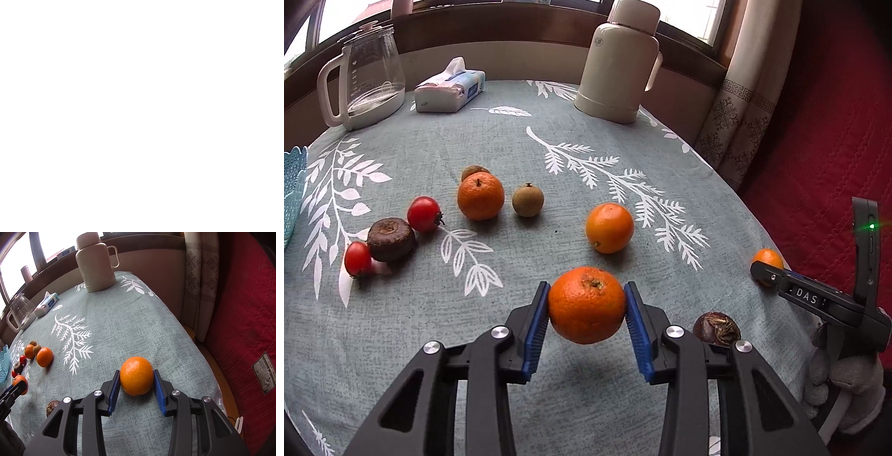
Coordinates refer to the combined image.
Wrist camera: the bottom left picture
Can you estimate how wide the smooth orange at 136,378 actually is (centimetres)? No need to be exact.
3

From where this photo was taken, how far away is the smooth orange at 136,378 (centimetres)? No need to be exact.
10

